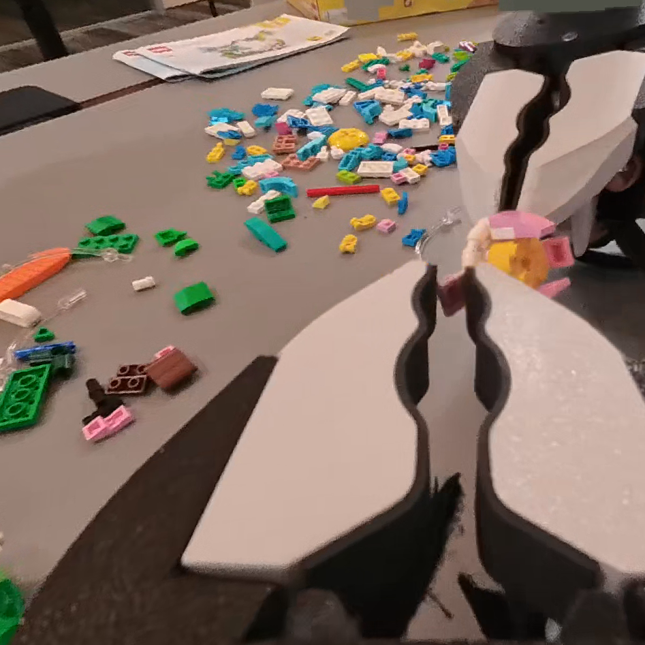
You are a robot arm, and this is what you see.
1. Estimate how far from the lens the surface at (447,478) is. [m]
Close to 0.196 meters.
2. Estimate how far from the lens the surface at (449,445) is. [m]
Close to 0.207 meters.
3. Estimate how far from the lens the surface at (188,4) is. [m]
Close to 4.180 meters.
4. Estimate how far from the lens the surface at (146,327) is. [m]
Close to 0.296 meters.
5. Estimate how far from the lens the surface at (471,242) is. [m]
Close to 0.146 meters.
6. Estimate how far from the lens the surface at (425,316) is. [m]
Close to 0.106 meters.
